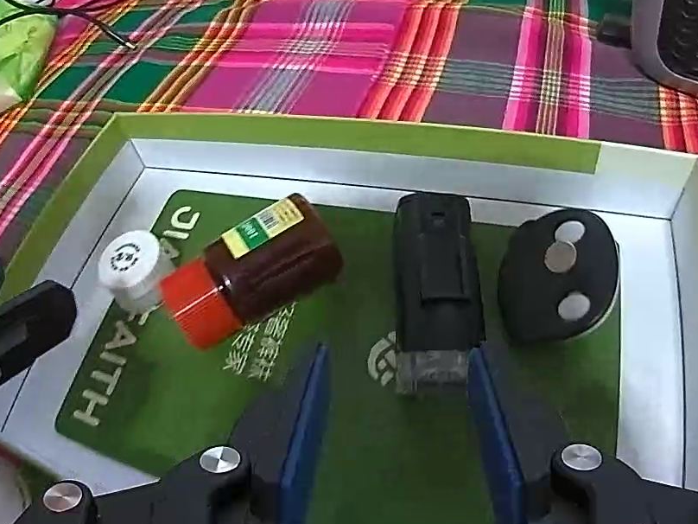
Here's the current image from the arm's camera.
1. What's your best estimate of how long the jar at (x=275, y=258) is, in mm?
55 millimetres.
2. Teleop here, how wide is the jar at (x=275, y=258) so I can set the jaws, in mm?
29 millimetres.
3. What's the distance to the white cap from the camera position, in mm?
178 millimetres.
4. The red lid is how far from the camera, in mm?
154 millimetres.
